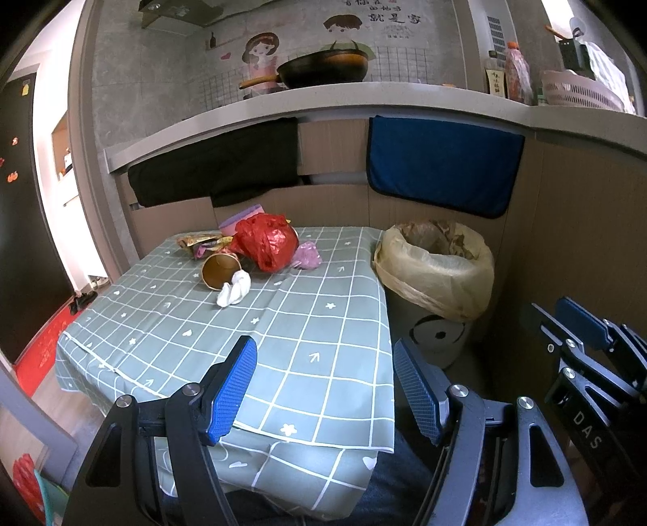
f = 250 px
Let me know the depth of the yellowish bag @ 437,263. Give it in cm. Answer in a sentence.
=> The yellowish bag @ 437,263 lies at roughly 38.1 cm from the camera.
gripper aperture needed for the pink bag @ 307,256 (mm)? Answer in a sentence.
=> The estimated width of the pink bag @ 307,256 is 54 mm.
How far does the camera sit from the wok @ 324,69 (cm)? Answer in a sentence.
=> The camera is separated from the wok @ 324,69 by 56.3 cm.
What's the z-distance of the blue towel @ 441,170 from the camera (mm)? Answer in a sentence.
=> The distance between the lens and the blue towel @ 441,170 is 477 mm.
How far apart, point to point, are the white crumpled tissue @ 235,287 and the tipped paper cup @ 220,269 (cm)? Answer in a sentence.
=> Measured in 3D, the distance from the white crumpled tissue @ 235,287 to the tipped paper cup @ 220,269 is 5.1 cm.
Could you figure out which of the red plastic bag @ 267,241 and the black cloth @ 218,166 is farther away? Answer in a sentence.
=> Of the red plastic bag @ 267,241 and the black cloth @ 218,166, the more remote from the camera is the black cloth.
